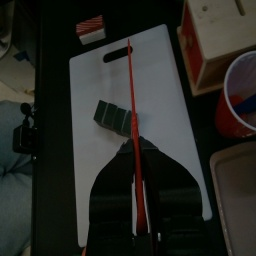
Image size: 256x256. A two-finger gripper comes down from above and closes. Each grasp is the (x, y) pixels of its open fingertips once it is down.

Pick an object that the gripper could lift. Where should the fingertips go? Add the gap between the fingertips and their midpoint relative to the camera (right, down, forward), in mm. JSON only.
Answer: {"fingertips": [[78, 38], [108, 31]], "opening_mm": 88, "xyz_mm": [-100, -198, 441]}

